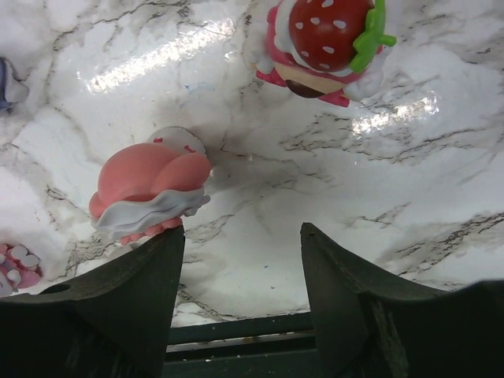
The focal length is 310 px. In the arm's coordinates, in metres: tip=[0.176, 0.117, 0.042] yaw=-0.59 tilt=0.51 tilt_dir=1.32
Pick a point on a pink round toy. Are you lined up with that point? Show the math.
Pink round toy: at (151, 183)
Where the gripper would land: (252, 205)
Offset right in the image ~ -0.031 m
Offset up in the image ~ 0.031 m
Image right, in the arm's axes = (cos(yaw), sin(yaw)) = (cos(-0.59), sin(-0.59)) = (0.831, -0.556)
Image up, in the arm's axes = (-sin(yaw), cos(yaw)) = (0.556, 0.831)
Move = offset right * image right + offset up * image up = -0.031 * (0.831, -0.556) + 0.031 * (0.556, 0.831) = (-0.009, 0.043) m
Target = tip + move = (0.176, 0.117) + (-0.009, 0.043) = (0.167, 0.160) m
Length of the move = sqrt((-0.009)**2 + 0.043**2) = 0.044 m
Lined up (within 0.02 m)? 0.044 >= 0.02, so no
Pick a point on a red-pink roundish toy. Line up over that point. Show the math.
Red-pink roundish toy: at (323, 49)
Where the gripper would land: (252, 205)
Offset right in the image ~ 0.032 m
Offset up in the image ~ 0.078 m
Image right, in the arm's axes = (cos(yaw), sin(yaw)) = (cos(-0.59), sin(-0.59)) = (0.831, -0.556)
Image up, in the arm's axes = (-sin(yaw), cos(yaw)) = (0.556, 0.831)
Move = offset right * image right + offset up * image up = 0.032 * (0.831, -0.556) + 0.078 * (0.556, 0.831) = (0.070, 0.047) m
Target = tip + move = (0.176, 0.117) + (0.070, 0.047) = (0.246, 0.164) m
Length of the move = sqrt(0.070**2 + 0.047**2) = 0.084 m
Already lined up (within 0.02 m)? 0.084 >= 0.02, so no
